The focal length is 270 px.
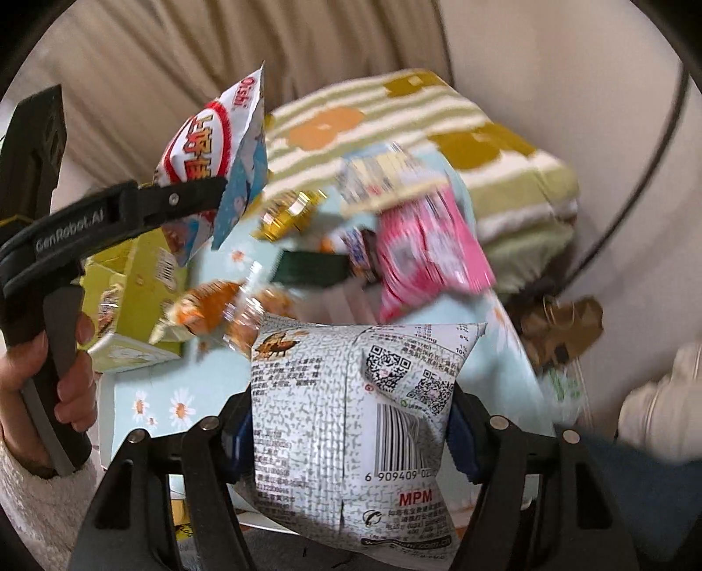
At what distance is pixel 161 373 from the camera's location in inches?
13.38

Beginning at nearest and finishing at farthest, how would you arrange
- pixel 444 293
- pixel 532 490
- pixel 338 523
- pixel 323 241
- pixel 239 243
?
pixel 338 523, pixel 532 490, pixel 444 293, pixel 323 241, pixel 239 243

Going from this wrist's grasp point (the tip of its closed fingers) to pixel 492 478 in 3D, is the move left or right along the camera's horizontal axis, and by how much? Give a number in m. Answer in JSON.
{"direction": "right", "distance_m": 0.034}

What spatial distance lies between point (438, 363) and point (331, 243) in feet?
0.848

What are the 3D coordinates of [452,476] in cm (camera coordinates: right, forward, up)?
(8.2, 17.6, -14.5)

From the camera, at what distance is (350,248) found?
30.0 cm

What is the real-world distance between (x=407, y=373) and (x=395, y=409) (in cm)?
1.4

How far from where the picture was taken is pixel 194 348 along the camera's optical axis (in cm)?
33.5

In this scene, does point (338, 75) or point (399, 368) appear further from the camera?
point (338, 75)

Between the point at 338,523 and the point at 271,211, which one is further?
the point at 271,211

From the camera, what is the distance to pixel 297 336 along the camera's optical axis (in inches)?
3.99

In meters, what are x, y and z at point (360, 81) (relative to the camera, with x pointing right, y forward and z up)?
(0.036, 0.892, 0.956)

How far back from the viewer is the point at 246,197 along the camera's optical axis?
0.474ft

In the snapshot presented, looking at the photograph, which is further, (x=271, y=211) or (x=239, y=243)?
(x=239, y=243)

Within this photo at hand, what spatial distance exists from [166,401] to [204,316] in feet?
0.604

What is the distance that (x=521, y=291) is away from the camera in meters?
0.590

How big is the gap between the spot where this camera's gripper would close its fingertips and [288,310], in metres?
0.166

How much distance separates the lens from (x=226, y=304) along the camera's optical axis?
1.013 feet

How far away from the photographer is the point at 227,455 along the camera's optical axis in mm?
66

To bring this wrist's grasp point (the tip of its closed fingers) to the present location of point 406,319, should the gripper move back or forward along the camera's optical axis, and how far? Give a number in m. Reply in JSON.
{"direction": "forward", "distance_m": 0.127}

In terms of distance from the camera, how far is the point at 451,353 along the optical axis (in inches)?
3.79

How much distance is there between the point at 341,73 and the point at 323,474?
1.479 metres

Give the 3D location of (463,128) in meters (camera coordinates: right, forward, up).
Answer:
(0.295, 0.567, 0.457)

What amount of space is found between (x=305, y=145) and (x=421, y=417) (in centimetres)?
91.7

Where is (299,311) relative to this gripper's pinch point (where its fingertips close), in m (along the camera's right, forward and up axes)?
(-0.056, 0.144, 0.025)

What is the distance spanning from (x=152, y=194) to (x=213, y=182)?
4.2cm

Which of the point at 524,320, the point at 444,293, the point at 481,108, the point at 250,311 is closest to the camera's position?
the point at 444,293
